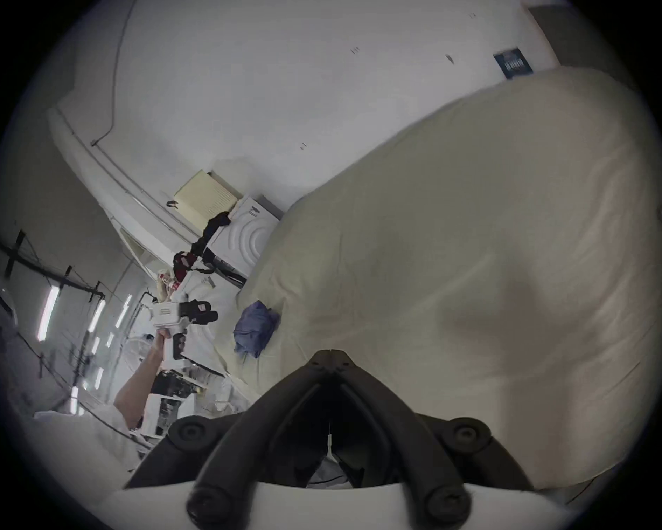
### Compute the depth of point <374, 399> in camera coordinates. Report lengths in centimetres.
approx. 6 centimeters

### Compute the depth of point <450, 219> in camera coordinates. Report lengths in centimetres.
approx. 31 centimeters

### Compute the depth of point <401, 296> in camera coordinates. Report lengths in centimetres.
approx. 30 centimeters

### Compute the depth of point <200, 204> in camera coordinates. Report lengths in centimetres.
approx. 132 centimeters

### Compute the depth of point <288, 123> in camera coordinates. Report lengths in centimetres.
approx. 98 centimeters

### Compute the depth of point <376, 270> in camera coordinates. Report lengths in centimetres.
approx. 38 centimeters

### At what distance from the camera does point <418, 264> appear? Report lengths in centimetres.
approx. 31 centimeters

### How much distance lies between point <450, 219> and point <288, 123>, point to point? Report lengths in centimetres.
approx. 113 centimeters

